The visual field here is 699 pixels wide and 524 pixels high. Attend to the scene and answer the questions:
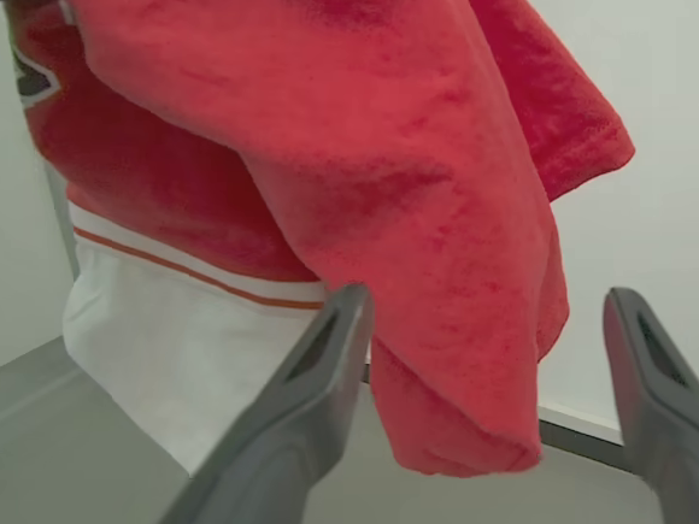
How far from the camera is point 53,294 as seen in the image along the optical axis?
93.1 centimetres

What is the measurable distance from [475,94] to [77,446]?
3.043 ft

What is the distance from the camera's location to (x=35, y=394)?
3.095 feet

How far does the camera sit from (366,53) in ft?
0.514

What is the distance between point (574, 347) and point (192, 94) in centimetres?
63.6

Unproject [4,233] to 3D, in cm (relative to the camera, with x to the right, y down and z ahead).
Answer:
(-43.2, -3.7, 87.3)

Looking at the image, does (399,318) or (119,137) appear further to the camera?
(119,137)

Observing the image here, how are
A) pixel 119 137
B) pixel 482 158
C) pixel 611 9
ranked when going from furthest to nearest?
pixel 611 9, pixel 119 137, pixel 482 158

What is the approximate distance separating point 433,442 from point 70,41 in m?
0.150

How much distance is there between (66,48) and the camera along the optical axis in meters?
0.180

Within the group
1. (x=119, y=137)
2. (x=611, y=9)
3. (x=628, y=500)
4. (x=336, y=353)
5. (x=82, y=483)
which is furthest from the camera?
(x=82, y=483)

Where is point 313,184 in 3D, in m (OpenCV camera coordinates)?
(-0.008, -0.019, 0.155)

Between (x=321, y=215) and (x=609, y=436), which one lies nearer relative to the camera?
(x=321, y=215)

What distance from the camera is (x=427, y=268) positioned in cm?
15.6

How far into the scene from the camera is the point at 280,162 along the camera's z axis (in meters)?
0.151

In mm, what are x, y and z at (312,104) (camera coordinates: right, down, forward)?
(-9, -40, 154)

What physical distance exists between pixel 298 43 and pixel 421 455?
124 millimetres

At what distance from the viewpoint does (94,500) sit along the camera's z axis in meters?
0.830

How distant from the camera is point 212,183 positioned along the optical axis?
0.640 feet

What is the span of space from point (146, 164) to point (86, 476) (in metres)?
0.793

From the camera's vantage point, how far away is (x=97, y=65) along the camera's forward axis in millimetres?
158

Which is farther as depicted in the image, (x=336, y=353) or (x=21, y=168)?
(x=21, y=168)

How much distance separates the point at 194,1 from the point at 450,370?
0.370ft
